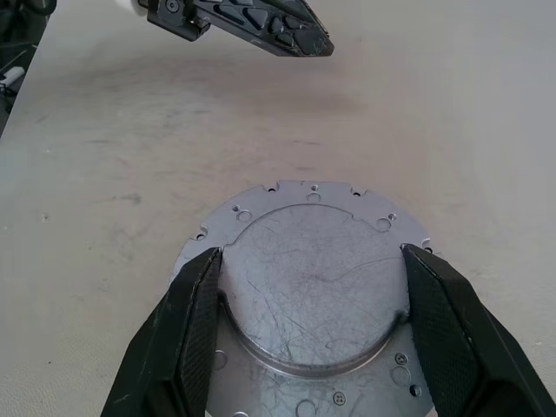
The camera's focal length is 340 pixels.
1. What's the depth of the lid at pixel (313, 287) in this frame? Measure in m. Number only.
0.096
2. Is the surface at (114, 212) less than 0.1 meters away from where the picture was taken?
no
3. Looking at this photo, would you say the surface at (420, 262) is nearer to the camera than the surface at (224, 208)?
yes
